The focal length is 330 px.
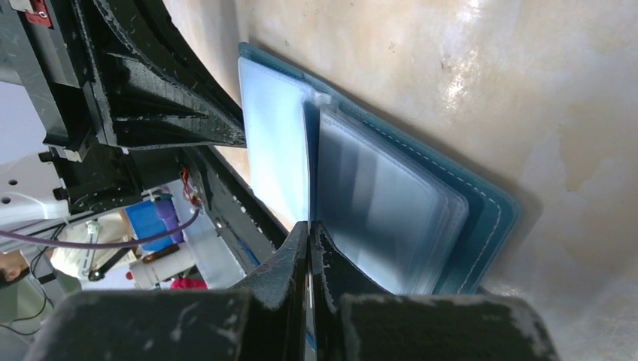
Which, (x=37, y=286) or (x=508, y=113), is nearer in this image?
(x=508, y=113)

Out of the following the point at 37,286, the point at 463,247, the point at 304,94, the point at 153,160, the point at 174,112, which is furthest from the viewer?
the point at 37,286

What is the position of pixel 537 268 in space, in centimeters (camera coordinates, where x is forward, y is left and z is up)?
(8.9, -6.0, -2.4)

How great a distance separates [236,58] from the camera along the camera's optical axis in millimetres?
207

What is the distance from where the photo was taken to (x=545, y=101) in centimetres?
7.3

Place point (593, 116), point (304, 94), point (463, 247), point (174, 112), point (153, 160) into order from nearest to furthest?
point (593, 116) < point (463, 247) < point (304, 94) < point (174, 112) < point (153, 160)

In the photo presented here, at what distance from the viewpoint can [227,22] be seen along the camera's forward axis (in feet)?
0.65

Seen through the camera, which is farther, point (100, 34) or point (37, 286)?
point (37, 286)

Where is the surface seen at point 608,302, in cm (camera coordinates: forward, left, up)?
(7.7, -7.0, -2.9)

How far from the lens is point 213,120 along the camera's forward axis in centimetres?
19.7

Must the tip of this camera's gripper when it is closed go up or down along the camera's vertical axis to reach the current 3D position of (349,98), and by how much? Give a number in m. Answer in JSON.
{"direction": "up", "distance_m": 0.054}

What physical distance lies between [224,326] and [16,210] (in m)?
0.43

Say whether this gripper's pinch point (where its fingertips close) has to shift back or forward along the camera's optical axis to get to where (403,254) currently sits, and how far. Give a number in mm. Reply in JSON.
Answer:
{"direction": "back", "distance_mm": 28}

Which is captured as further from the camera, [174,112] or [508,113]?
[174,112]

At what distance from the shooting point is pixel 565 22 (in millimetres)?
65

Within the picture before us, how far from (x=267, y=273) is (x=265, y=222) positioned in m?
0.21

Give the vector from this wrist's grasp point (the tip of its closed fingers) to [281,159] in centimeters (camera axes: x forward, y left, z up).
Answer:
(3.1, 1.7, 3.3)

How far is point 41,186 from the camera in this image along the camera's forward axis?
0.35 meters

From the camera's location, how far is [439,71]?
93 mm

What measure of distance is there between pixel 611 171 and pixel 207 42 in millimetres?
247

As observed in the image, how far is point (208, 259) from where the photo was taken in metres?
0.64

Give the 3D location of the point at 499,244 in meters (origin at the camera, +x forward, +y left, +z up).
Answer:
(0.094, -0.053, -0.018)

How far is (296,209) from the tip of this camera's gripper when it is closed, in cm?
4.2

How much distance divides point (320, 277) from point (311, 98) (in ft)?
0.27

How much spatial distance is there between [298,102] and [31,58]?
0.11 metres

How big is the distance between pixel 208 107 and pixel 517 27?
158mm

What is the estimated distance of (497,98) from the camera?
0.269 ft
